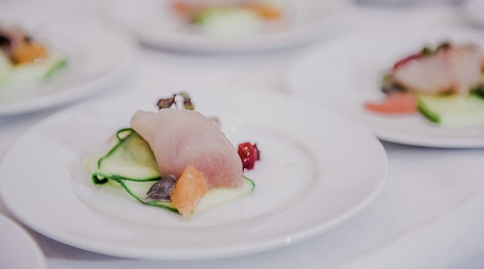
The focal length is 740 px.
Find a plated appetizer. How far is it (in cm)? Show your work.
Position in the image: (176, 160)
Opposite edges: (89, 157), (251, 167)
Span in pixels = √((251 − 89)² + (167 − 157)²) = 162 px
Real span ≈ 10.5 cm
Depth = focal length × real span / span in pixels = 740 × 10.5 / 162 = 48.0 cm
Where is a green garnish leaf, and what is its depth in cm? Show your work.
Position in the image: (172, 101)
Opposite edges: (157, 103), (191, 101)
Span in pixels = √((191 − 157)² + (103 − 101)²) = 34 px
Real span ≈ 2.3 cm
Depth = focal length × real span / span in pixels = 740 × 2.3 / 34 = 50.1 cm
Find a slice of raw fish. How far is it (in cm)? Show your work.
Position in the image: (188, 145)
Opposite edges: (133, 115), (241, 174)
Span in pixels = √((241 − 133)² + (174 − 115)²) = 123 px
Real span ≈ 7.9 cm
Depth = focal length × real span / span in pixels = 740 × 7.9 / 123 = 47.5 cm
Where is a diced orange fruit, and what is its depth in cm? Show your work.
Position in the image: (188, 191)
Opposite edges: (180, 213), (196, 168)
Span in pixels = √((196 − 180)² + (213 − 168)²) = 48 px
Real span ≈ 2.9 cm
Depth = focal length × real span / span in pixels = 740 × 2.9 / 48 = 44.7 cm
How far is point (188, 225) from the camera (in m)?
0.435
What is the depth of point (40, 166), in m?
0.481
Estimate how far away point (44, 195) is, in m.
0.447
